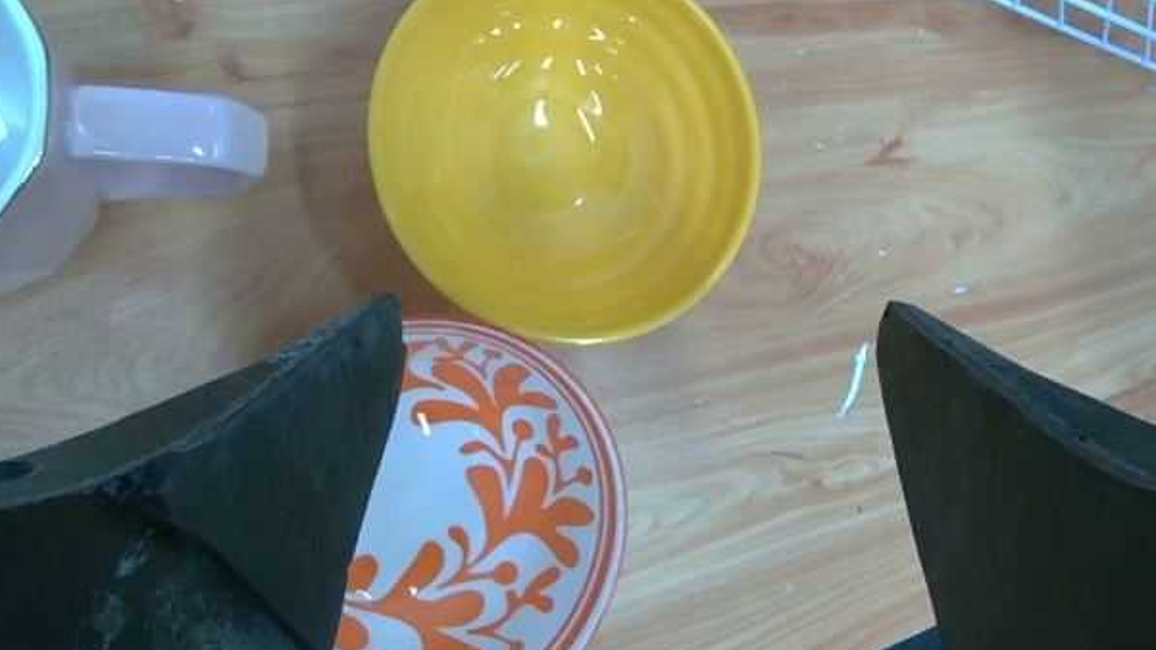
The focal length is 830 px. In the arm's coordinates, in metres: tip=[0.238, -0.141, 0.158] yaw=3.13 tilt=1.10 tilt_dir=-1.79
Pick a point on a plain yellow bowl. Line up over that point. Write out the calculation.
Plain yellow bowl: at (562, 125)
Where the gripper would land: (509, 331)
Error right in the picture ≈ 0.022 m
Error up in the picture ≈ 0.070 m
Picture right, in the arm's axes = (cos(yaw), sin(yaw)) = (cos(3.13), sin(3.13)) = (-1.000, 0.012)
Picture up, in the arm's axes = (-sin(yaw), cos(yaw)) = (-0.012, -1.000)
Move = error right * picture right + error up * picture up = 0.022 * (-1.000, 0.012) + 0.070 * (-0.012, -1.000) = (-0.023, -0.070) m
Target = tip + move = (0.238, -0.141) + (-0.023, -0.070) = (0.215, -0.211) m
Distance to move = sqrt((-0.023)^2 + (-0.070)^2) = 0.074 m
Lined up before moving (within 0.02 m)? 0.074 >= 0.02, so no
